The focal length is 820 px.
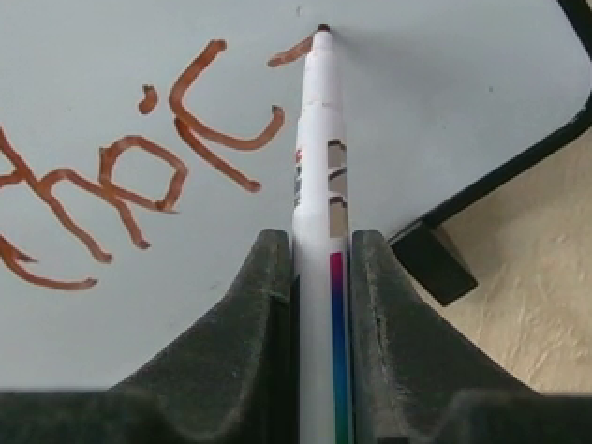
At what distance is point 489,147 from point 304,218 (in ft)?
0.294

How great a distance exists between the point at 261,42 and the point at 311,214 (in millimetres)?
62

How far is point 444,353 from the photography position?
0.090 metres

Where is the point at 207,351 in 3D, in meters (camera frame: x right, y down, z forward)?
(-0.010, 0.014, 0.092)

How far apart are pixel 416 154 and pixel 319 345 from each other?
4.86 inches

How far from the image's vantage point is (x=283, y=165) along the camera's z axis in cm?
21.0

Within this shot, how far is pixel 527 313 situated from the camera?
0.247m

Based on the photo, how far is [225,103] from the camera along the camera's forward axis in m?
0.197

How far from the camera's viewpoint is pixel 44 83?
0.189 metres

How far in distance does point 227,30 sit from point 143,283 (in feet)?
0.268

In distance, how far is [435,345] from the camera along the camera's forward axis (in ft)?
0.304

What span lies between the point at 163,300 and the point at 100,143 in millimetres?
56

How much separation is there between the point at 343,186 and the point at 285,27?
0.054 meters

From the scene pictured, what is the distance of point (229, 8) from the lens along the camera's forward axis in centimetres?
18.1

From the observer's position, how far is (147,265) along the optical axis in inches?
8.95

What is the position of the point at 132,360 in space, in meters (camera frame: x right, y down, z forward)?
(-0.049, 0.041, 0.251)

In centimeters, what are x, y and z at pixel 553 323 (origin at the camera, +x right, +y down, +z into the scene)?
(7.8, 3.0, 24.4)

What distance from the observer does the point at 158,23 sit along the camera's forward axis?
18.2 centimetres
